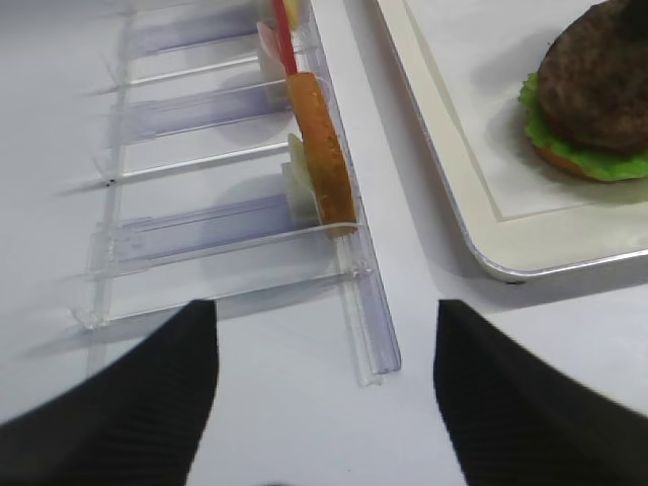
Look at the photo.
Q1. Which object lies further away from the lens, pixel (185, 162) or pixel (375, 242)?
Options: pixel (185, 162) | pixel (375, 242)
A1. pixel (185, 162)

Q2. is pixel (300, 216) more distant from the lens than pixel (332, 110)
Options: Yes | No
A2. No

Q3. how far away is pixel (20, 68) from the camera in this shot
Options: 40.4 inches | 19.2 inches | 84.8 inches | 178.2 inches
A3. 19.2 inches

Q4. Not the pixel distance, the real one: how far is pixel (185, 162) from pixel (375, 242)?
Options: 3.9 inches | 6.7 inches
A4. 6.7 inches

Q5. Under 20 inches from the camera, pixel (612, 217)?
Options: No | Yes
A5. Yes

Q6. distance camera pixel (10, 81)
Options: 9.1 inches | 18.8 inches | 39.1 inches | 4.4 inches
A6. 18.8 inches

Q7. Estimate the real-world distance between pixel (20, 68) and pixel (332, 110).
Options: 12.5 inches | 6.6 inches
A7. 12.5 inches

